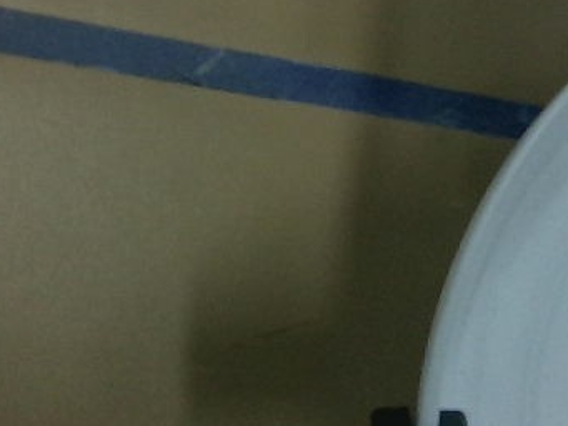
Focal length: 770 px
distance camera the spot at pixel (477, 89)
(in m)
0.196 m
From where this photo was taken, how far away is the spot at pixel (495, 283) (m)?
0.180 m
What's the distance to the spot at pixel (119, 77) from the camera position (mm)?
182 mm
